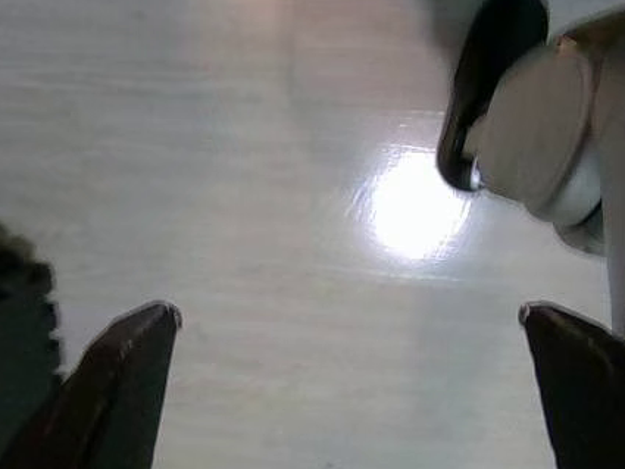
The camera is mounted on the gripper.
[request] What's the distance to point [558, 365] from the camera position?
1) 10.0 cm
2) 5.6 cm
3) 17.7 cm
[reply] 1
[request] Point [368, 91] — depth?
1) 53.8 cm
2) 36.6 cm
[reply] 1
[request] does point [459, 365] sit further than 30 cm away from the lens
1) No
2) Yes
[reply] 2
[request] please estimate depth for point [208, 19]
1) 86.8 cm
2) 19.6 cm
3) 32.1 cm
4) 52.8 cm
[reply] 4
[request] Is the distance from the camera to point [438, 86] smaller than the distance from the camera to point [259, 416]?
1) No
2) Yes
[reply] 2
[request] From this vantage point, how far off is point [383, 435]?
1) 107.6 cm
2) 41.5 cm
3) 66.8 cm
[reply] 3
[request] how far is it point [558, 365] to point [368, 91]
1) 66.8 cm
2) 96.5 cm
3) 139.2 cm
4) 46.3 cm
[reply] 4
